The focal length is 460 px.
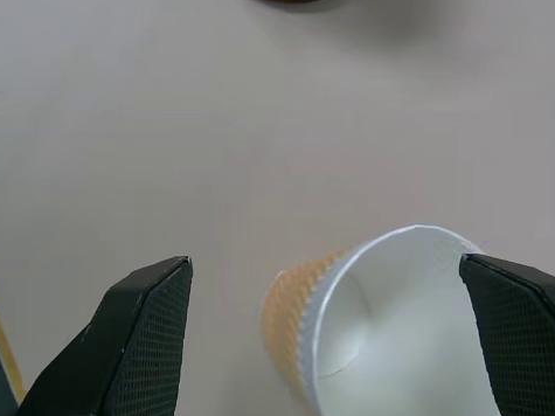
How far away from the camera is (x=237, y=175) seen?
215mm

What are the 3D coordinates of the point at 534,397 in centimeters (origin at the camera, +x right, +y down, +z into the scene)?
(4.2, 3.1, 7.4)

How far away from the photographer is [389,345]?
205 millimetres

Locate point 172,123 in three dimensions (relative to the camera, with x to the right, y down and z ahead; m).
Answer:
(-0.047, -0.038, 0.207)

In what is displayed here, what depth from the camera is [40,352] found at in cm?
18.1

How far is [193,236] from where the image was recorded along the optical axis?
0.673 feet

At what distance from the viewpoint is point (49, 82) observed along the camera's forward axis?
0.633 feet

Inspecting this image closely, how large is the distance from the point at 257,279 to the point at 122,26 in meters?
0.13

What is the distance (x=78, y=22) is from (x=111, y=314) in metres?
0.17

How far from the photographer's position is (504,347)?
85 millimetres

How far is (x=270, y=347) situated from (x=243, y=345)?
0.01 meters

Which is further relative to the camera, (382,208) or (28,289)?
(382,208)

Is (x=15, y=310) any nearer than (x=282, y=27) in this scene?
Yes

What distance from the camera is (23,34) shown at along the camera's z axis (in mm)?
191

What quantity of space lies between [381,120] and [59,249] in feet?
0.55

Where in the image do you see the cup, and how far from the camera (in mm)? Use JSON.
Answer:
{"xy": [390, 351], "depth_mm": 202}

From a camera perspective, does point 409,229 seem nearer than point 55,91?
Yes

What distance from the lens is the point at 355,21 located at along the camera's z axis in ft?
0.80
